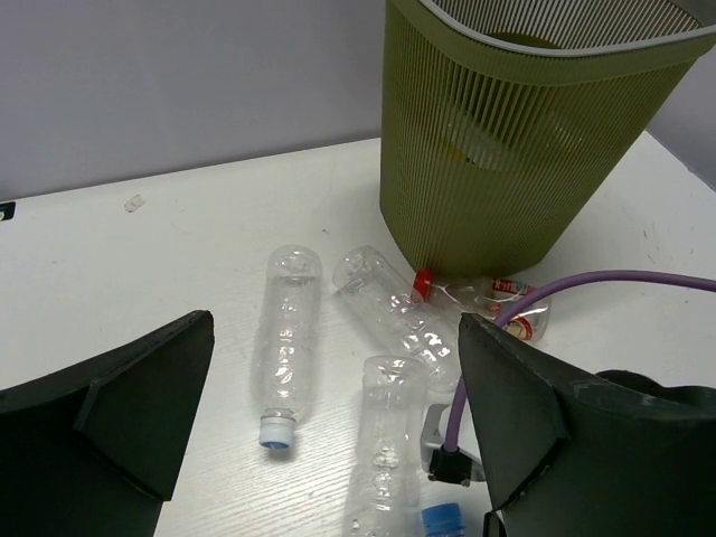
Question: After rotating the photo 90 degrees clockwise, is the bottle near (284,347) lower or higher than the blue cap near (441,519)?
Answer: higher

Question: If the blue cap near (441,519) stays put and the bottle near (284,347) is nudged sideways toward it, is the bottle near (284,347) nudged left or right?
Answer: right

